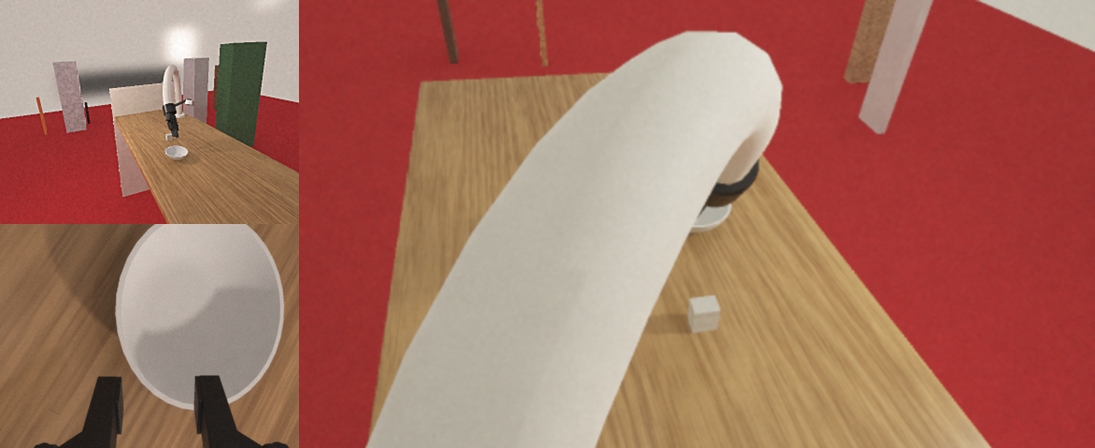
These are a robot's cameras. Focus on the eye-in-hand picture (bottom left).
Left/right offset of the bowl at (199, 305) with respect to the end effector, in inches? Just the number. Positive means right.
+1.1

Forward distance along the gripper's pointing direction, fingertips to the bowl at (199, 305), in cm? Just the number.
10.1

